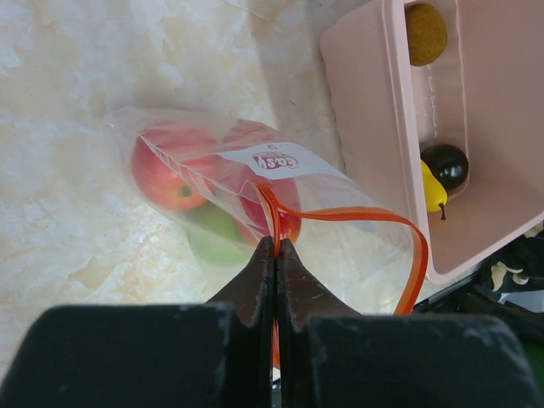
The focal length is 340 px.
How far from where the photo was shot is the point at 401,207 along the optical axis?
0.328 meters

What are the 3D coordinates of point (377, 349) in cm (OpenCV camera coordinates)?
(1.0, 1.4, 3.1)

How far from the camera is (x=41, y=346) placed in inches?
1.25

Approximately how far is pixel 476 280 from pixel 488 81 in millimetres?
379

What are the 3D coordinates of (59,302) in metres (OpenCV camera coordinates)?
(-0.210, 0.098, 0.333)

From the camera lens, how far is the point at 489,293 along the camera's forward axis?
2.041 ft

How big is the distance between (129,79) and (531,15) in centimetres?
40.5

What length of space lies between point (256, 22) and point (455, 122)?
0.974 feet

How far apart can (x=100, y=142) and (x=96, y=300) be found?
0.527ft

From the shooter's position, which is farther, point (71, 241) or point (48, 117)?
point (71, 241)

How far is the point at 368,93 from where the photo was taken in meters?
0.317

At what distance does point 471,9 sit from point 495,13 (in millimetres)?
29

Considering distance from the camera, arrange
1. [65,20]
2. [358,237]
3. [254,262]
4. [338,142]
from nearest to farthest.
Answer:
[254,262] → [65,20] → [338,142] → [358,237]

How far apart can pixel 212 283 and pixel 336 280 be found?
0.178m

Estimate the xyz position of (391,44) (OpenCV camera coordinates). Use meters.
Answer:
(0.091, -0.121, 0.253)

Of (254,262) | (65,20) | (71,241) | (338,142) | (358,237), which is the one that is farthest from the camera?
(358,237)

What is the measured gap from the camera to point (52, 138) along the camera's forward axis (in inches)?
11.74

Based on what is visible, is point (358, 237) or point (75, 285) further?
point (358, 237)

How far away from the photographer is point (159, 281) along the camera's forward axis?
0.370 metres

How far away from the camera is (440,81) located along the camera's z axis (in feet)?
1.466

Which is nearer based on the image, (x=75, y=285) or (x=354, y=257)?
(x=75, y=285)

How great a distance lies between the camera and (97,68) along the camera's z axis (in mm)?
300

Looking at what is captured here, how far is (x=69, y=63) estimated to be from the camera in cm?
29.1
